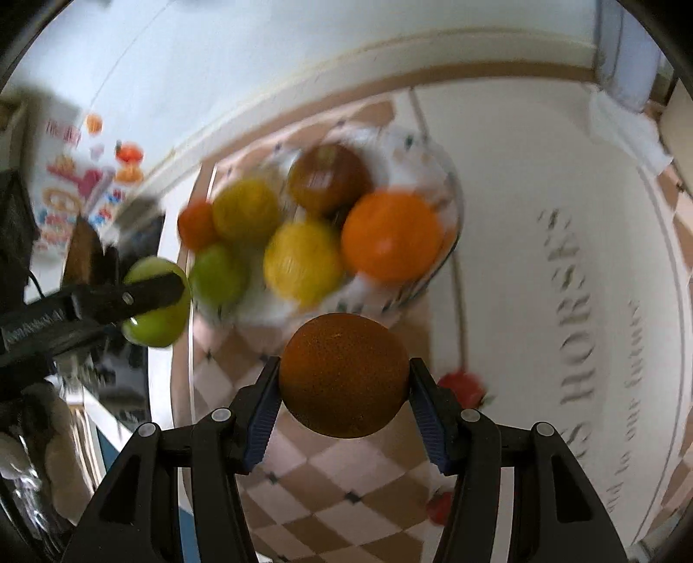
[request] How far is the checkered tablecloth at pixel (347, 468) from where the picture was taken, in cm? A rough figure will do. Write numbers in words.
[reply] Eighteen centimetres.
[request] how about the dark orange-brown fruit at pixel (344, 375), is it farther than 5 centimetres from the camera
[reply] Yes.
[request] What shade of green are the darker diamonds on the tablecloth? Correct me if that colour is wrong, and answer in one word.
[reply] Brown
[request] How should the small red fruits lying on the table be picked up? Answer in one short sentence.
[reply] Grip them lightly so they don't get squashed.
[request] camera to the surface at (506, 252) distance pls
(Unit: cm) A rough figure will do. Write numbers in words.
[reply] Seventeen centimetres.
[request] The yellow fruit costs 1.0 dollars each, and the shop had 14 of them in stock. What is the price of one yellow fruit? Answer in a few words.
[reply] 1.0 dollars
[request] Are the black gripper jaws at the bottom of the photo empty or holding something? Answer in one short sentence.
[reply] They are holding a round fruit.
